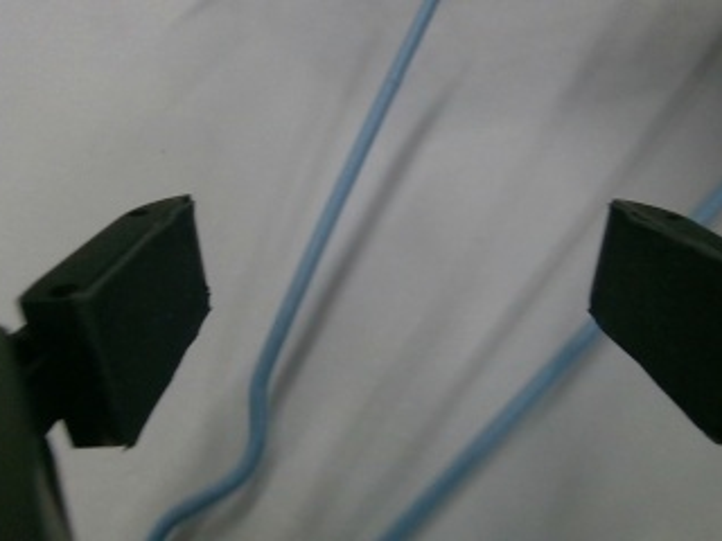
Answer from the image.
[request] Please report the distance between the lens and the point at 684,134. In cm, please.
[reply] 18.4cm
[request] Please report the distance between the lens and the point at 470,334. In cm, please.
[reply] 14.8cm
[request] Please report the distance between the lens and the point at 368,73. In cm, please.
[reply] 18.3cm
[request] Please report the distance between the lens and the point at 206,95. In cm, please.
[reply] 17.4cm
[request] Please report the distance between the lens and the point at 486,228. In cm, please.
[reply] 16.2cm
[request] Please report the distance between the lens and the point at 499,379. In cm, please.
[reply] 14.3cm
